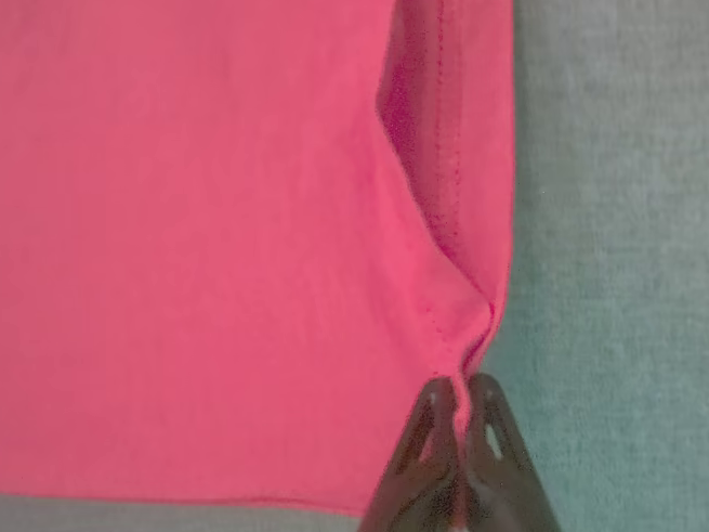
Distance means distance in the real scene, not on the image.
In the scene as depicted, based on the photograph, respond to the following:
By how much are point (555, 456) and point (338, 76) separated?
119 mm

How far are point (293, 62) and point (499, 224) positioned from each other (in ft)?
0.233

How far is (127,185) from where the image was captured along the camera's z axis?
0.579 ft

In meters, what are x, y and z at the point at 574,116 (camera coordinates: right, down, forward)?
(0.060, -0.041, 0.145)

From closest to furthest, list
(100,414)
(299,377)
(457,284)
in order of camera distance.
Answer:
(457,284), (299,377), (100,414)

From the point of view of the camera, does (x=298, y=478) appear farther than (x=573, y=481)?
Yes

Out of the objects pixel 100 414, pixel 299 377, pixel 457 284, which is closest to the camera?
pixel 457 284

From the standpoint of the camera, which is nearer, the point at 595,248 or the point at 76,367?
the point at 595,248

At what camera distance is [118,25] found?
0.177m

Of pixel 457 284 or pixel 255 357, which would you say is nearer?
pixel 457 284

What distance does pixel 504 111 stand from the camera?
0.464ft

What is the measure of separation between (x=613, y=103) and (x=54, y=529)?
22.7 centimetres

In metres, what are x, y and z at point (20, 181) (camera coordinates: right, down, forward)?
(-0.101, -0.025, 0.188)

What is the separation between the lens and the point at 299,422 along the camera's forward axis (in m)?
0.160

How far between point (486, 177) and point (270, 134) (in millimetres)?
61

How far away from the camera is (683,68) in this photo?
138 millimetres

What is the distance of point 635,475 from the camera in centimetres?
13.2

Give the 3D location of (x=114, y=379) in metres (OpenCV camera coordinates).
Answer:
(-0.075, 0.037, 0.181)

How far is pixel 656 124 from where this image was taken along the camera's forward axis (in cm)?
13.9

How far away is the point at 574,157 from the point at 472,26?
4.3 centimetres

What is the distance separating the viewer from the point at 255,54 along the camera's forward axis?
16.3 cm

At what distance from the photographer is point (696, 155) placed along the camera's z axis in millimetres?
135

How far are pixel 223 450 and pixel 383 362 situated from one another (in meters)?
0.062
